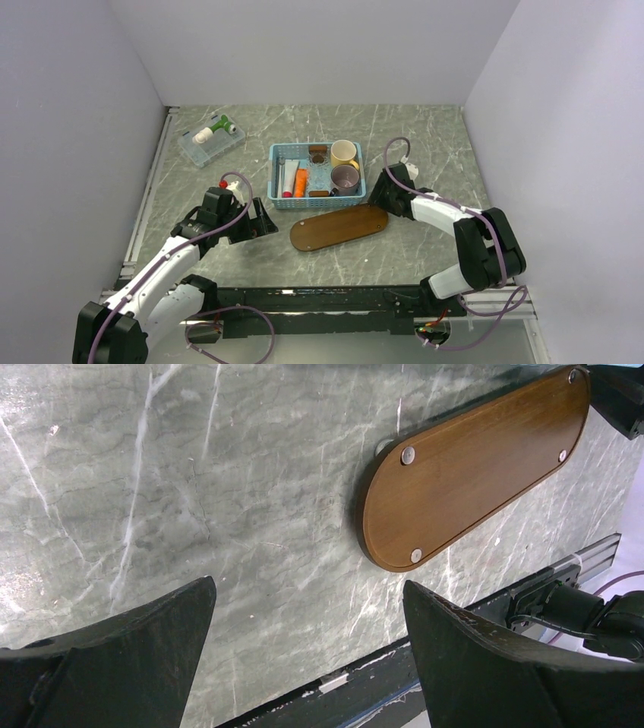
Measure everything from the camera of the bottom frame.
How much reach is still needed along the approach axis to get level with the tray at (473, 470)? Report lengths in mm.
136 millimeters.
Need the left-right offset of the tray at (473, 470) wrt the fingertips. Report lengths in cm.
Right: 12.7 centimeters.
